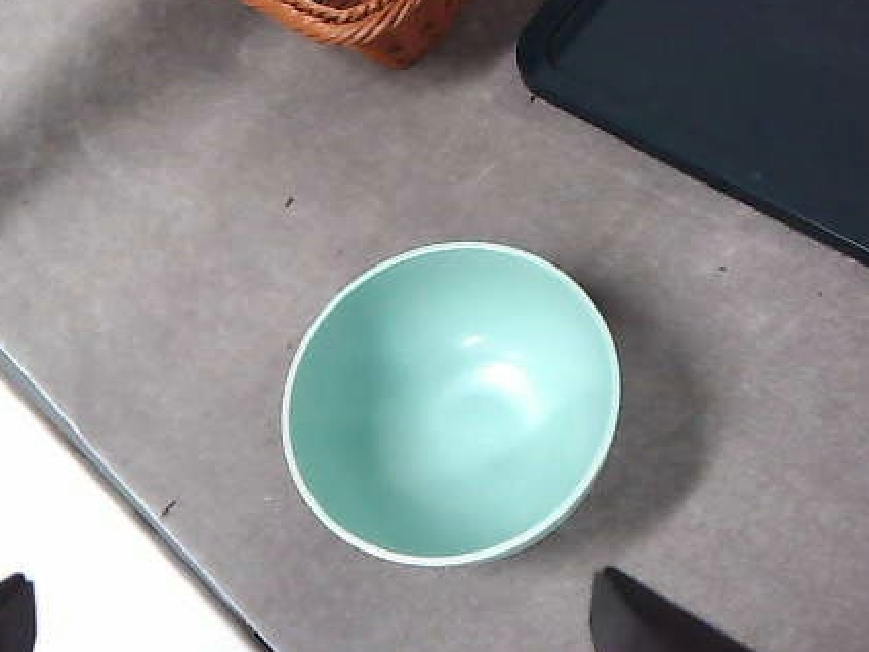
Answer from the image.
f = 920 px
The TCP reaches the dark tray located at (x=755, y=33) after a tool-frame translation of 18.1 cm to the right, 6.6 cm up and 30.3 cm forward.
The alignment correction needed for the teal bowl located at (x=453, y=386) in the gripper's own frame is 5.7 cm to the right and 6.6 cm down.
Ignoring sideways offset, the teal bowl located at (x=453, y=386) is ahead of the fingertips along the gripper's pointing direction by 24.3 cm.
